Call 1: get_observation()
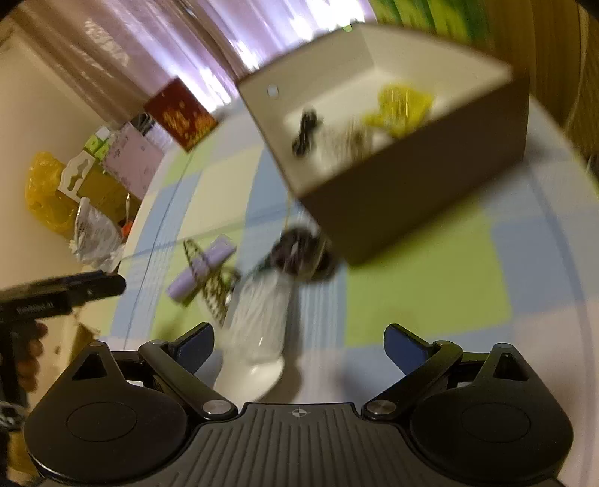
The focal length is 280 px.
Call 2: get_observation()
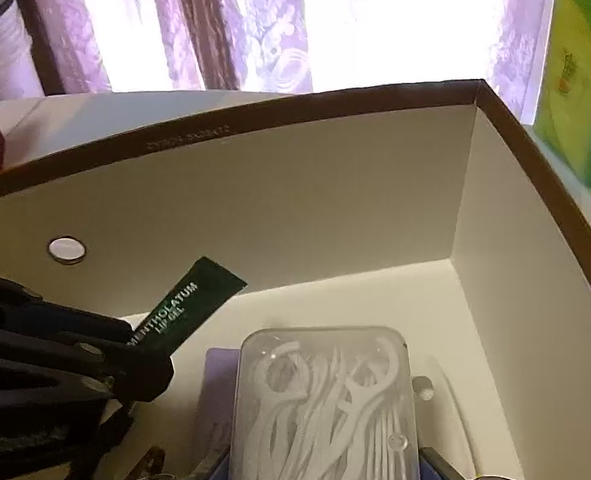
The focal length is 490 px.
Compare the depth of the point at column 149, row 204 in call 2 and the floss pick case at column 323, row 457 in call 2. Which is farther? Probably the point at column 149, row 204 in call 2.
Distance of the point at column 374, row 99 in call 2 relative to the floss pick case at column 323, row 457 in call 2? About 13.7 centimetres apart.
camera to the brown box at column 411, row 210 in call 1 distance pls 22.7 centimetres from the camera.
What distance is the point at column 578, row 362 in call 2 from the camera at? That's 14.0 centimetres.
